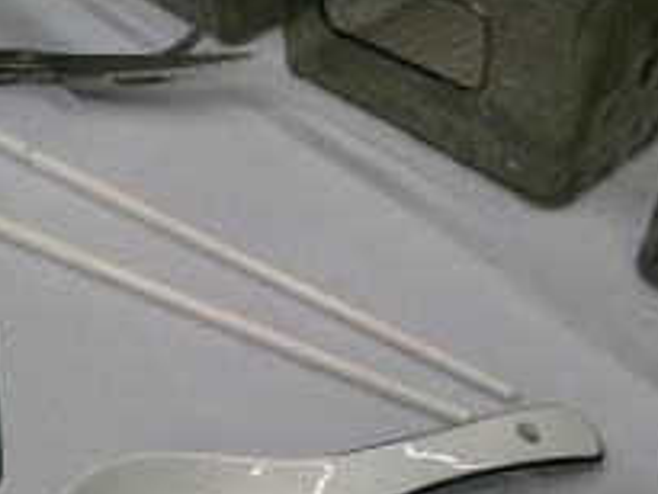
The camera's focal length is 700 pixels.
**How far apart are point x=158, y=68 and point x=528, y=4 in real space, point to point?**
16.8 centimetres.

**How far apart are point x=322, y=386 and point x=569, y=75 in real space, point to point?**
11.6 centimetres.

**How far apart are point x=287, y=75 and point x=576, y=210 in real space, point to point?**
14.7 centimetres.

